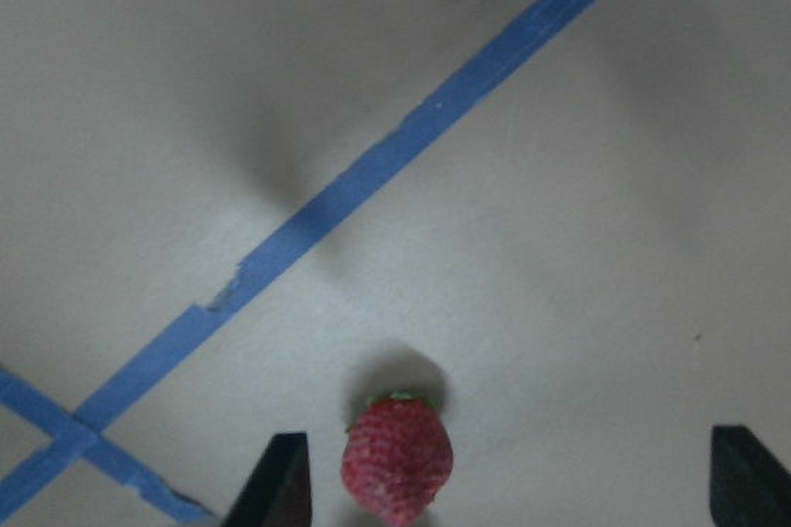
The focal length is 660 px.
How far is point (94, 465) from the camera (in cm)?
18.9
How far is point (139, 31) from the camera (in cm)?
15.1
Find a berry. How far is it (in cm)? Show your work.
Position in the image: (399, 456)
Edges: (360, 502), (434, 411)
Size in the image = √((434 - 360)² + (502 - 411)²) = 117 px
Real size ≈ 3.1 cm
Depth = focal length · real size / size in the image = 660 · 3.1 / 117 = 17.5 cm
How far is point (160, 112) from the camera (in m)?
0.16
